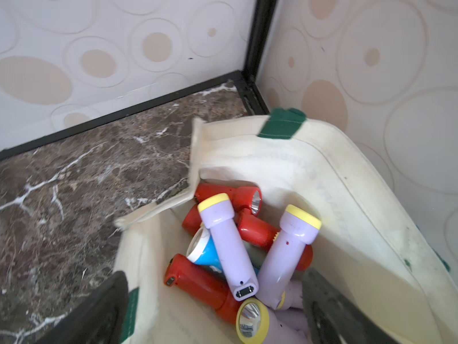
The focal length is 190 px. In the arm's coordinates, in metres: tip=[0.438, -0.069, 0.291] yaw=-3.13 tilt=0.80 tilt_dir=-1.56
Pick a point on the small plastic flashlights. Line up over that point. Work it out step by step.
Small plastic flashlights: at (226, 238)
Where the gripper would land: (215, 257)
Offset right in the image ≈ 0.013 m
Offset up in the image ≈ 0.023 m
Image right, in the arm's axes = (cos(yaw), sin(yaw)) = (cos(-3.13), sin(-3.13)) = (-1.000, -0.012)
Image up, in the arm's axes = (-sin(yaw), cos(yaw)) = (0.012, -1.000)
Move = offset right × image right + offset up × image up = 0.013 × (-1.000, -0.012) + 0.023 × (0.012, -1.000) = (-0.013, -0.023) m
Goal = tip + move = (0.438, -0.069) + (-0.013, -0.023) = (0.425, -0.092) m
Length of the move = √((-0.013)² + (-0.023)²) = 0.026 m
Lined up to begin with (within 0.02 m)? 0.026 ≥ 0.02, so no
